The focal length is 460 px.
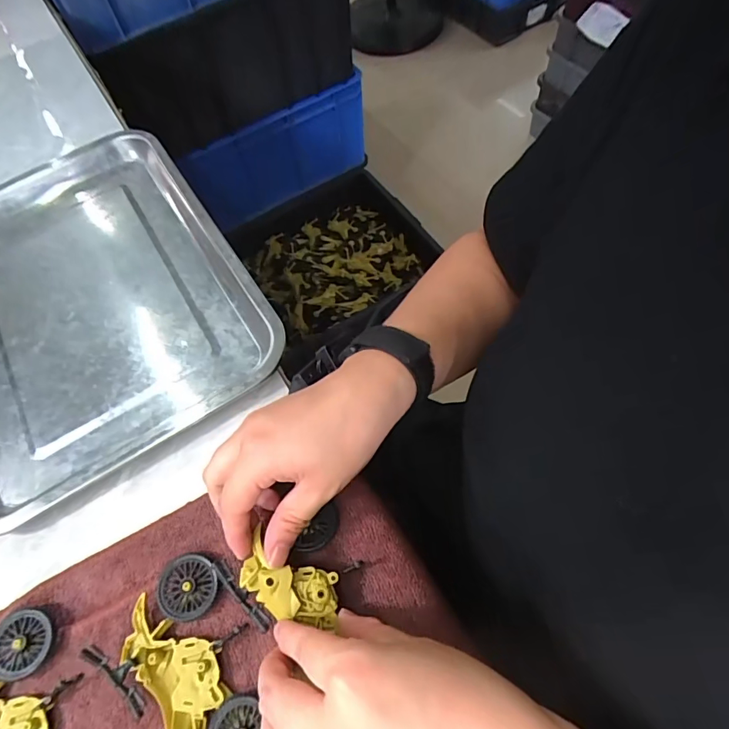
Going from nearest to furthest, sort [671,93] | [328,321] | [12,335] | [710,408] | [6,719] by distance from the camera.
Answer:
[710,408], [671,93], [6,719], [12,335], [328,321]

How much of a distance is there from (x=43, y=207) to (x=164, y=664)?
447 millimetres

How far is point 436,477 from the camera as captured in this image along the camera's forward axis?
16.57 inches

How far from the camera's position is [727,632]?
163 mm

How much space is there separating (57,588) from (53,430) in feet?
0.384

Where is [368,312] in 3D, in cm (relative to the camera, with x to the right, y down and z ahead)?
(0.6, -12.1, 107.9)

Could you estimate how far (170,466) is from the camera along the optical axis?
0.329 m

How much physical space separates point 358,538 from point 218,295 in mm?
235

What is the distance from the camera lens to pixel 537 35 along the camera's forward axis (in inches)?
82.02

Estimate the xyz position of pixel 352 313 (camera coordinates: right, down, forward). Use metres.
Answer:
(-0.031, -0.119, 1.075)

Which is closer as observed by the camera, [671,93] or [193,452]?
[671,93]

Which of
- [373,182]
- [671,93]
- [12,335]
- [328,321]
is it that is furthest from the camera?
[373,182]

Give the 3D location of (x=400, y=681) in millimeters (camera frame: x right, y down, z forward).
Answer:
(14, 126, 180)

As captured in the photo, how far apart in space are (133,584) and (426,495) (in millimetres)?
244

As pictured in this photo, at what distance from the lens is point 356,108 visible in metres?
1.164

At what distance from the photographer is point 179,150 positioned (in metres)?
0.998

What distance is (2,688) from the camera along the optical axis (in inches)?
10.16

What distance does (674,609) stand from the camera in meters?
0.178

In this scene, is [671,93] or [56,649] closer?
[671,93]

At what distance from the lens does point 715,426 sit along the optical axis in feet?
0.557

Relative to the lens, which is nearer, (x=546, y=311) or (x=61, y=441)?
(x=546, y=311)

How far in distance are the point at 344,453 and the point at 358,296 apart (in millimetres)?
885

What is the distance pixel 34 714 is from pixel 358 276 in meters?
0.980
